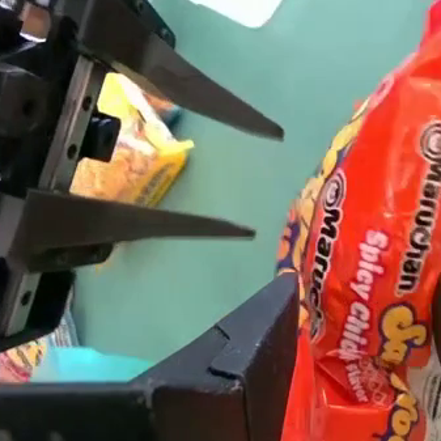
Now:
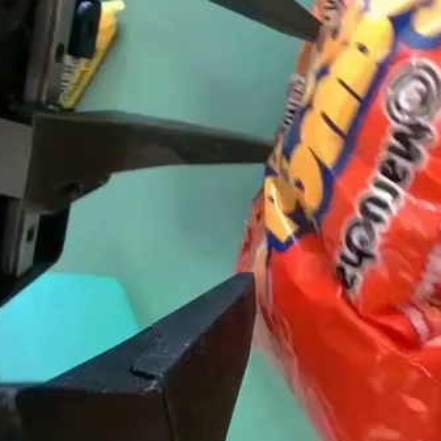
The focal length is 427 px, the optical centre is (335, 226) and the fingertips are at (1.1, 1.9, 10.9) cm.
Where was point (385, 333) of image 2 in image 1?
[330, 383]
